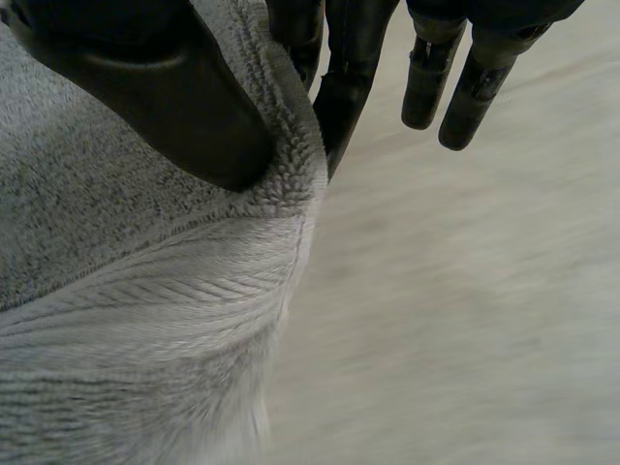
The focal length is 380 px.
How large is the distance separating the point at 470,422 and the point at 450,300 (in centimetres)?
16.1

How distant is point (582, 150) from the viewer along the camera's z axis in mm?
582

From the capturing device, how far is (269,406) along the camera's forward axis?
527 millimetres

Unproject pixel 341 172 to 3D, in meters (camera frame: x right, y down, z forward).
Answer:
(0.056, -0.090, 0.610)

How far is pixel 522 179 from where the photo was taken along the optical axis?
57.9cm

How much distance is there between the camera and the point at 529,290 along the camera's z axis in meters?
0.544

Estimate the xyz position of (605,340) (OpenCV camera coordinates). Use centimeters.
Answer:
(41.1, 15.3, 51.9)

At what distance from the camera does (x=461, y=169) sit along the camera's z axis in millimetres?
593

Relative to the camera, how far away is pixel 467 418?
505 mm

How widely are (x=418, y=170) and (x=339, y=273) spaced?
20.4 cm

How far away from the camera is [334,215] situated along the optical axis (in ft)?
1.950

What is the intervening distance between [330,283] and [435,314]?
0.155 metres

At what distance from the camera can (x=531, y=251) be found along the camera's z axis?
55.6cm

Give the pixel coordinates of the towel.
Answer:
(127, 320)

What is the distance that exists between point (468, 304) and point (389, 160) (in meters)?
0.248
